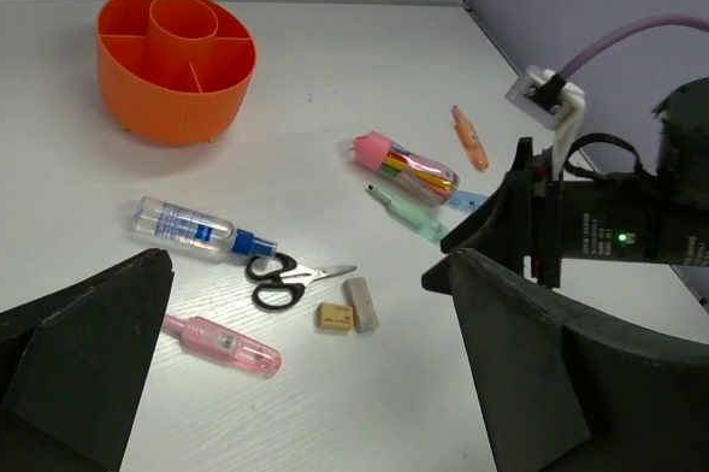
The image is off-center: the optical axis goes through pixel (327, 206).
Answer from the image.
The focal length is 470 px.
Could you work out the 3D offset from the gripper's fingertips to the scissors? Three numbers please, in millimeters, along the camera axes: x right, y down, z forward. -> (-27, 53, 308)
